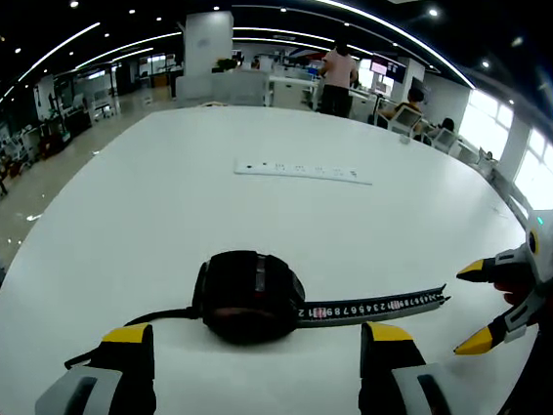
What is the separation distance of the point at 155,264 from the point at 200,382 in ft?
0.49

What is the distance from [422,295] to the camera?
20.7cm

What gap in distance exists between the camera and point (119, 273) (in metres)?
0.19

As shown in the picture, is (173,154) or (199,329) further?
(173,154)

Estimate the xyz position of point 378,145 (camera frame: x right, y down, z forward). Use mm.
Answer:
(375, -233, 677)

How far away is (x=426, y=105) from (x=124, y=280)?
6.44m

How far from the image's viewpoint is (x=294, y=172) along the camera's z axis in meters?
0.42

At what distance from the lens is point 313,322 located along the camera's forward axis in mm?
182

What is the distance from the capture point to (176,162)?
405mm

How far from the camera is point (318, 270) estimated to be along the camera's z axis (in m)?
0.24

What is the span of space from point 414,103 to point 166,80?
6.03 meters

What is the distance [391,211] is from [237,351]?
353 mm

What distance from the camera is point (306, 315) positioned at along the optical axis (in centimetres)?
18.5

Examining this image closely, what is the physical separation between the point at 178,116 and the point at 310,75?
16.632 feet

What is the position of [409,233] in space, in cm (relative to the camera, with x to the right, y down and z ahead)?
(24.1, 4.2, 31.7)

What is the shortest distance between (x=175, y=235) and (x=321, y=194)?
0.25 m

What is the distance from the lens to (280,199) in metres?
0.34

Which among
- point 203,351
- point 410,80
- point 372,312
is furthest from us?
point 410,80

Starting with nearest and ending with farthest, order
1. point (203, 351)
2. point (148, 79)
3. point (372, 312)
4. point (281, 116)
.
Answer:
point (203, 351) < point (372, 312) < point (281, 116) < point (148, 79)

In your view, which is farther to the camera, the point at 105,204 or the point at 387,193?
the point at 387,193

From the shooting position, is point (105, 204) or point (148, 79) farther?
point (148, 79)

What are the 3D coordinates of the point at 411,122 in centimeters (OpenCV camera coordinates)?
(194.5, -126.6, 234.6)

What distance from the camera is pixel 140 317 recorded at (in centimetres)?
15.7
